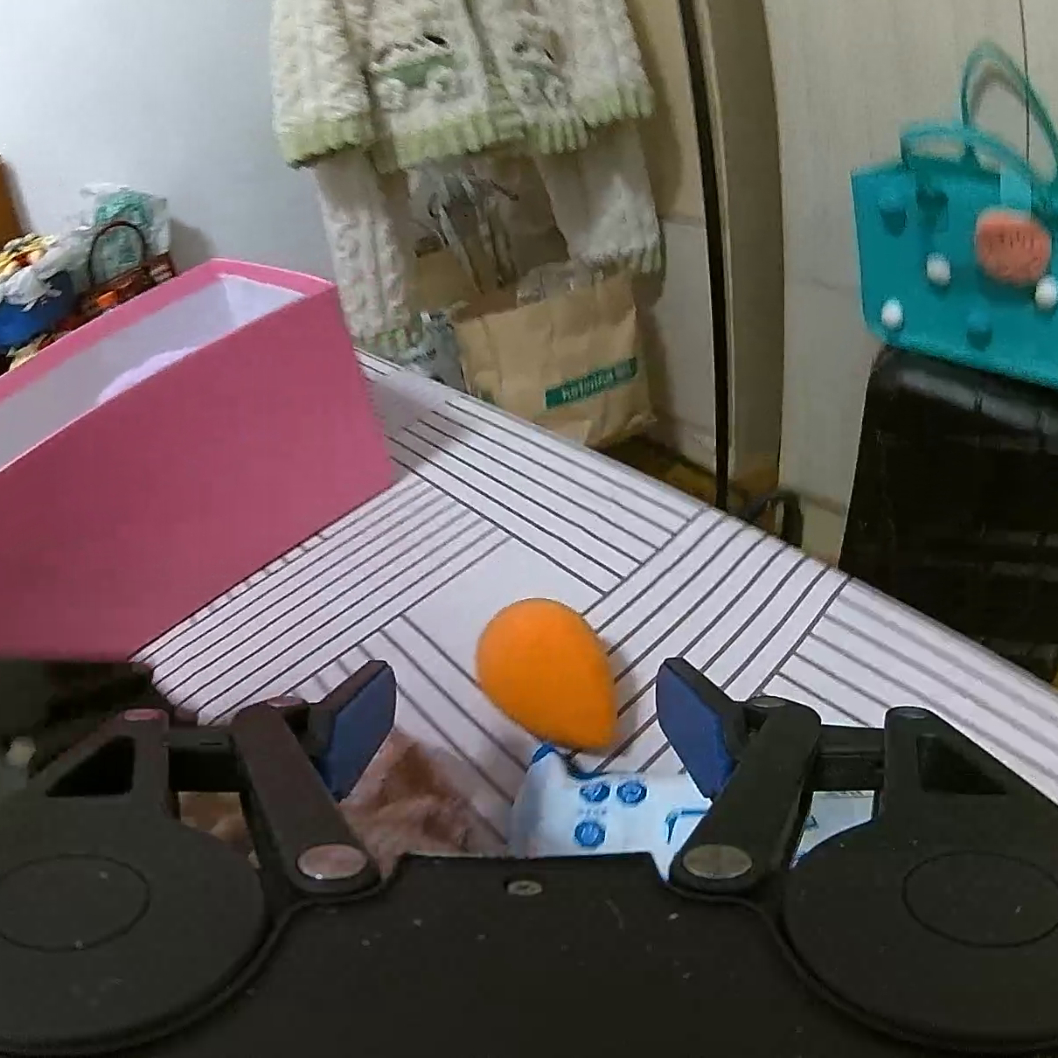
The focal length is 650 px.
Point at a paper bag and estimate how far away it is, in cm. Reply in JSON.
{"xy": [560, 359], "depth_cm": 104.2}
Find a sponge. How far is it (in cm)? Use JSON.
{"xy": [546, 674], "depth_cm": 18.4}
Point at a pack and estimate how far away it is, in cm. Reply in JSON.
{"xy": [603, 814], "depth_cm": 15.4}
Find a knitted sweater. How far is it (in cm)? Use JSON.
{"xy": [446, 36], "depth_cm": 68.9}
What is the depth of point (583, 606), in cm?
24.0
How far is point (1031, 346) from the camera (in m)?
0.480
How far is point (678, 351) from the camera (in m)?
1.202
